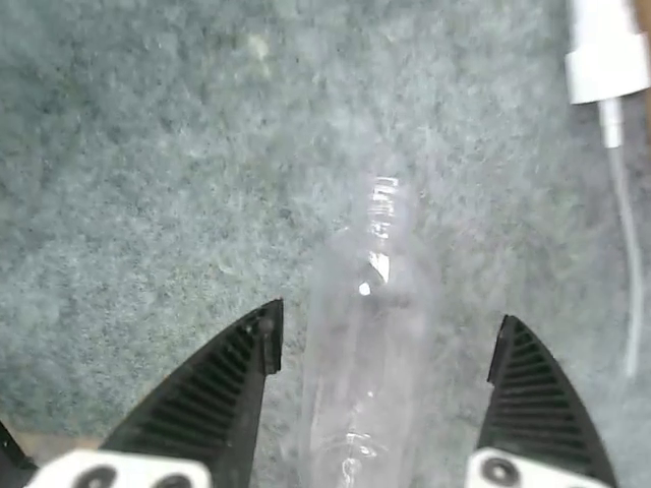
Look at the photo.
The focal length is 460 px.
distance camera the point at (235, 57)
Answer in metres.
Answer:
0.155 m.
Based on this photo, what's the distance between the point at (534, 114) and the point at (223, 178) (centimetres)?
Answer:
11.7 cm.
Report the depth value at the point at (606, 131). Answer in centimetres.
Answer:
16.8 cm.
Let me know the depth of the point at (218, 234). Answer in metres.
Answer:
0.169 m.
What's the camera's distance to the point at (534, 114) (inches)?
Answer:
6.7 in.
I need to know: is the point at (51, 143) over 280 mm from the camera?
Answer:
No.
